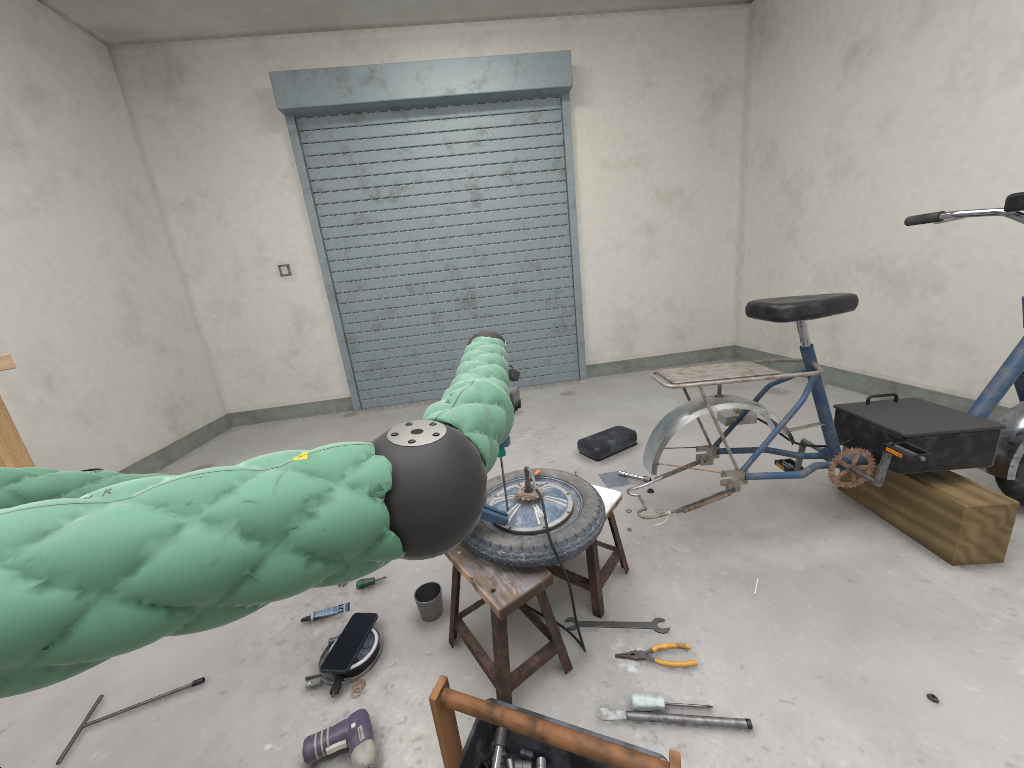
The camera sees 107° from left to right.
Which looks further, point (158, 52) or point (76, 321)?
point (158, 52)

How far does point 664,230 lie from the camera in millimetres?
3178

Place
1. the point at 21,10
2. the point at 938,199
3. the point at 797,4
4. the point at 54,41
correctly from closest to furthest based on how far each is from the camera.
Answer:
the point at 938,199 → the point at 21,10 → the point at 54,41 → the point at 797,4

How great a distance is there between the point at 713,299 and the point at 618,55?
2041mm

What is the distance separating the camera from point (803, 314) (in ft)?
3.362

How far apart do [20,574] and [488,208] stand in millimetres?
3135

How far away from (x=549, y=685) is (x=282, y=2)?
3661 mm

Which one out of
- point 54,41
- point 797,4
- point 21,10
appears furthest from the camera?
point 797,4

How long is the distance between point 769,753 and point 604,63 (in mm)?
3743

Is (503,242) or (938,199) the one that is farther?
(503,242)

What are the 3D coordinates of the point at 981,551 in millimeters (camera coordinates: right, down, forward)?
(1324, 472, 1070)

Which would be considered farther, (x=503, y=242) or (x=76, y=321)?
(x=503, y=242)

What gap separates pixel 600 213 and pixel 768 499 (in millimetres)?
2462

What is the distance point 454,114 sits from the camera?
9.133 ft

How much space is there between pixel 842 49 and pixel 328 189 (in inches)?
133.68

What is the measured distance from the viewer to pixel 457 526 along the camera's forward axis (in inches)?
11.77

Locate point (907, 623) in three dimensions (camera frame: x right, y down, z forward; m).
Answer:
(0.984, 0.596, 0.944)

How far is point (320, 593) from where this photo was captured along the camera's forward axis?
1.262 meters

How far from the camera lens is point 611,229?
3131 mm

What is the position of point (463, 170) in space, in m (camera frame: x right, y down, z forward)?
(-0.368, -1.621, 2.883)

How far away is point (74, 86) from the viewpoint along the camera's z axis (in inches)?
88.38

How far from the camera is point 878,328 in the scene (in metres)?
2.239

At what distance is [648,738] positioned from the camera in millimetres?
775
